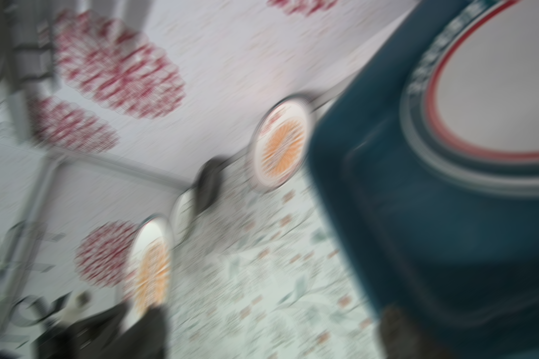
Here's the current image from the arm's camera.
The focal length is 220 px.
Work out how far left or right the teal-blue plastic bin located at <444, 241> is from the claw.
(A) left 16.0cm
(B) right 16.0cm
B
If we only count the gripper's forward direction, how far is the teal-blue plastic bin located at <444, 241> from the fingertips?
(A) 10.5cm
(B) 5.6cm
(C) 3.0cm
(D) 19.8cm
A
